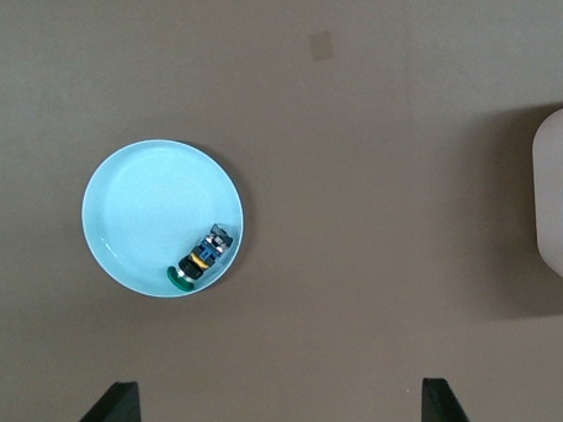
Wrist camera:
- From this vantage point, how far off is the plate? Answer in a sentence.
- It's roughly 0.559m from the lens.
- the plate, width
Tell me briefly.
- Probably around 0.186m.
